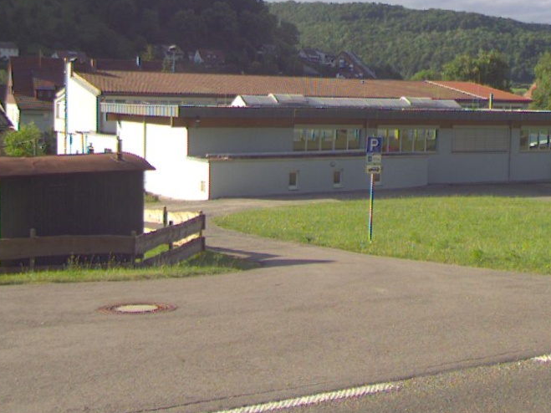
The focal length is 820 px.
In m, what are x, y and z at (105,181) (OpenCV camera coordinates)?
(-3.25, -0.46, 15.68)

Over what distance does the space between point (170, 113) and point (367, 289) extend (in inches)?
1445

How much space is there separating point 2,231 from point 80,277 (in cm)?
357

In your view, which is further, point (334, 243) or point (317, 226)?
point (317, 226)

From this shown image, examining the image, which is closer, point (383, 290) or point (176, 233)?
point (383, 290)

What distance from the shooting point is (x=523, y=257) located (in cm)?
1476

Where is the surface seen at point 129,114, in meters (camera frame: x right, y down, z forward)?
(-9.68, -5.79, 53.79)

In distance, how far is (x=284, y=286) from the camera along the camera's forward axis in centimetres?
997

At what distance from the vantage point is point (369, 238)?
64.6 ft

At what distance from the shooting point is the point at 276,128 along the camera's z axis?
4842 cm

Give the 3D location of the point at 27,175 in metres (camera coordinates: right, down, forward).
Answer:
(-4.37, -0.52, 14.33)

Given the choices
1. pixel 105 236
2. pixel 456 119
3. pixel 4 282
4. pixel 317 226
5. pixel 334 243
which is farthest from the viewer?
pixel 456 119

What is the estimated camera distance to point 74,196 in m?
15.1

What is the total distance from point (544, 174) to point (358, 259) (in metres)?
47.1

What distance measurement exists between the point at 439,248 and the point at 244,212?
523 inches

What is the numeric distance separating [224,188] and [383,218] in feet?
60.5

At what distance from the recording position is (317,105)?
159 ft

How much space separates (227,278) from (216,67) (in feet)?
211

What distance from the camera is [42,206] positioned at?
1462 centimetres

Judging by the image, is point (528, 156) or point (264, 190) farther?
point (528, 156)

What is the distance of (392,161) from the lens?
1999 inches

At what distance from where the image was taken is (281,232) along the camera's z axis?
2236 cm

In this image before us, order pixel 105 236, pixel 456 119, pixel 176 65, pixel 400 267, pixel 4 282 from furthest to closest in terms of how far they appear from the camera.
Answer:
pixel 176 65
pixel 456 119
pixel 105 236
pixel 400 267
pixel 4 282
